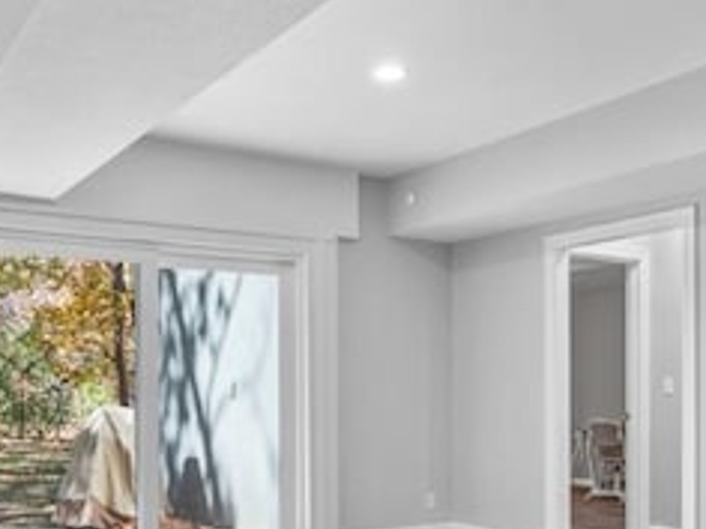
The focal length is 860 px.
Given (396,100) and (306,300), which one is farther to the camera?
(306,300)

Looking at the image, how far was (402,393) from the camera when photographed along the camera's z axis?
6.46 metres

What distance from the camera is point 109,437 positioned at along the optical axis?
17.2 ft

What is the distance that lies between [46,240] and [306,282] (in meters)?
1.81

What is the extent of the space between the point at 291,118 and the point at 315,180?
1.12 metres

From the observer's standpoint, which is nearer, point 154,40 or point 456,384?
point 154,40

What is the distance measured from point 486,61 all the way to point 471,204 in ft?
5.47

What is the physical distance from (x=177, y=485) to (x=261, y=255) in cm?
168

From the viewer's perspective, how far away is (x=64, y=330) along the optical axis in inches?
203

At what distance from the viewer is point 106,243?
211 inches

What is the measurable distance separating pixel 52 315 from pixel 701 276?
3803mm

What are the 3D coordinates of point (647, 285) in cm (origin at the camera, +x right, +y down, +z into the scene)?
(222, 20, 682)

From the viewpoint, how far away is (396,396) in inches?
253

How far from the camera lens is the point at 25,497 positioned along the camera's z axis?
4869 mm

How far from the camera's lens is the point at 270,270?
610cm

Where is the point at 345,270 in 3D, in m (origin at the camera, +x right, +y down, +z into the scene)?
(-0.07, 0.07, 6.32)

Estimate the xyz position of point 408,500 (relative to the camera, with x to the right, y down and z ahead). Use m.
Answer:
(0.41, 1.79, 6.36)

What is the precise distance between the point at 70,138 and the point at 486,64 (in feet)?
6.35

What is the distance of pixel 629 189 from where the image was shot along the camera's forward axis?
515 centimetres

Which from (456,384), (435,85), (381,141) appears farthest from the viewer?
(456,384)

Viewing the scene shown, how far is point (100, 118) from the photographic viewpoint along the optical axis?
364cm

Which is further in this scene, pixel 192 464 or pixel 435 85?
pixel 192 464

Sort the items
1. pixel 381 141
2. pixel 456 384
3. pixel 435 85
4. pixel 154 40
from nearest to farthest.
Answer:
pixel 154 40 < pixel 435 85 < pixel 381 141 < pixel 456 384
